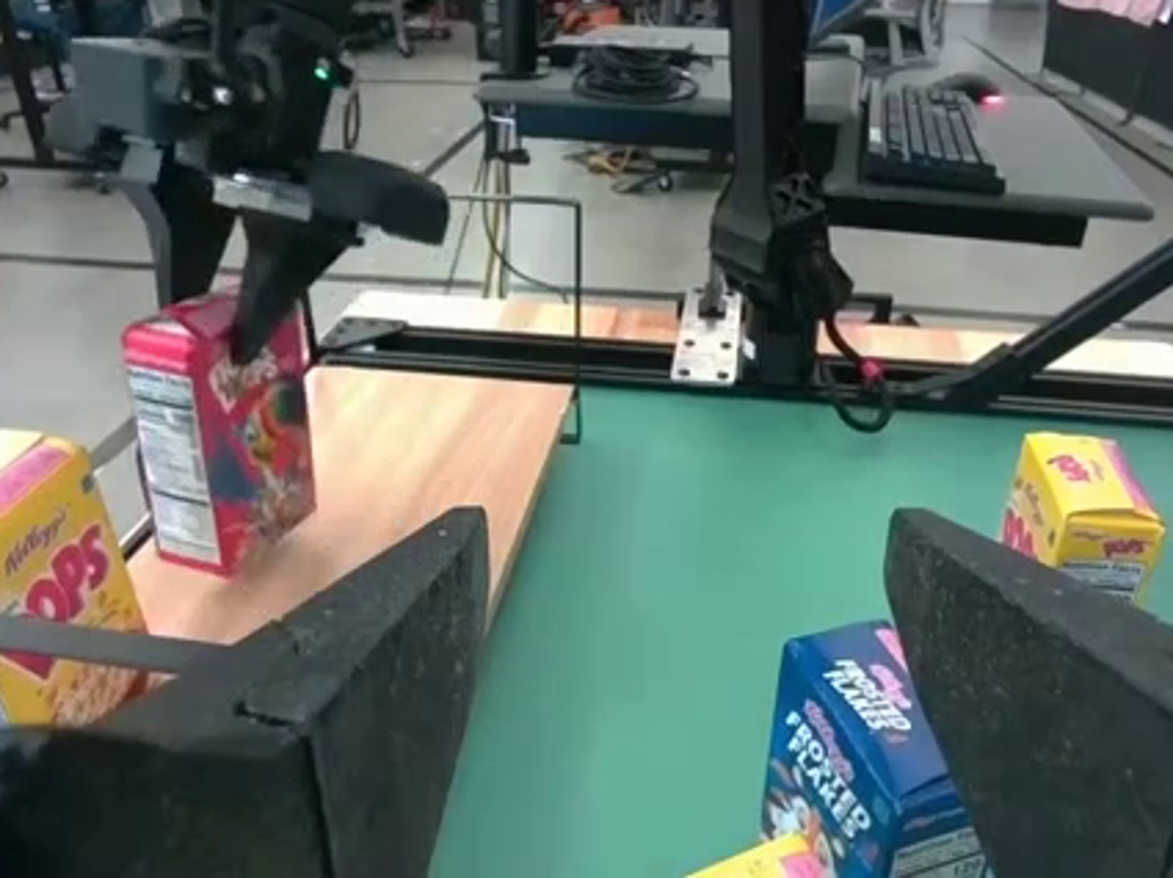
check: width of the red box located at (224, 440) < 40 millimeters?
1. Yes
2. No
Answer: 2. No
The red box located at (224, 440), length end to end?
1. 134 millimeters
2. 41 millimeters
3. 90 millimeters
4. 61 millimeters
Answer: 1. 134 millimeters
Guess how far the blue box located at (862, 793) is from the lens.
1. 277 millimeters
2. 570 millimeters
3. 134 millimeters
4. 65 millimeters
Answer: 1. 277 millimeters
